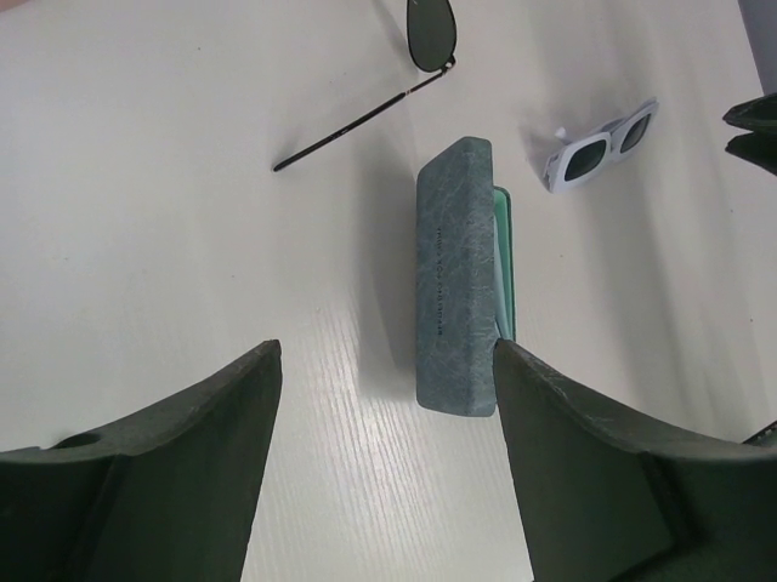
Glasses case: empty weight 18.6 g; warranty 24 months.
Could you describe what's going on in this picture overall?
A pale surface is seen from above, with dark gripper fingers reaching in from the bottom of the view. A grey-blue case stands partly open near the middle, showing a green lining. Nearby are a pair of white-framed sunglasses with dark lenses and another dark pair that is cut off by the top edge.

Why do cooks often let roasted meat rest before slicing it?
Resting helps the meat hold on to more of its juices when it is cut.

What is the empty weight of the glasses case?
18.6 g

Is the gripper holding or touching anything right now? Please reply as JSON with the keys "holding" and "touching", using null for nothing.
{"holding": null, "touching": null}

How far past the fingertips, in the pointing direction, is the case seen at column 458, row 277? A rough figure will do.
10 cm

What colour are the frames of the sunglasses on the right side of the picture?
White

